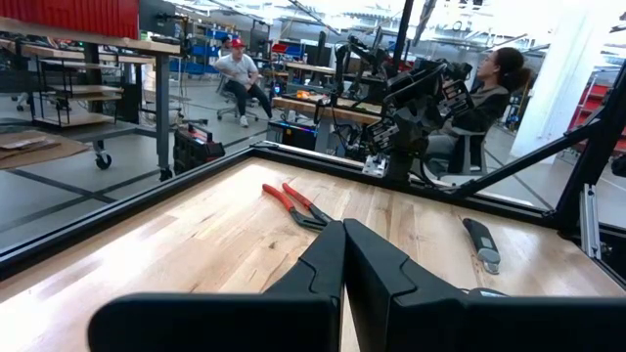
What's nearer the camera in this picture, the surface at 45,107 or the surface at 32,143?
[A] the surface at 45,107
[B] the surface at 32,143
[B]
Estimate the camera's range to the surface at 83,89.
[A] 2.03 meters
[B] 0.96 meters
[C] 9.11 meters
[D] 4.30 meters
[A]
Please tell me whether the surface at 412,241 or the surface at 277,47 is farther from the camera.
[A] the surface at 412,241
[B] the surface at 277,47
[B]
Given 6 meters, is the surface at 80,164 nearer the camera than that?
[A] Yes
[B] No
[A]
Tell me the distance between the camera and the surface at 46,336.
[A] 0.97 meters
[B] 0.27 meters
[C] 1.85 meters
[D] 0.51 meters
[B]
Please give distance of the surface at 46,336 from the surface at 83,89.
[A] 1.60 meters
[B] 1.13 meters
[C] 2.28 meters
[C]
